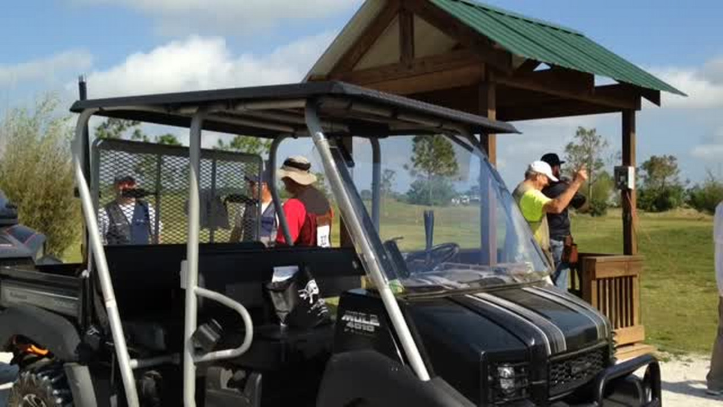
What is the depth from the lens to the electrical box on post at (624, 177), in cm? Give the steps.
Edge pixels: (624, 165), (624, 190)
Actual size parallel to the image plane ≈ 26.8 cm
Size in pixels = 190 - 165 = 25 px
Focal length ≈ 840 px
Distance from the camera = focal length * actual size / size in pixels = 840 * 26.8 / 25 = 900.5 cm
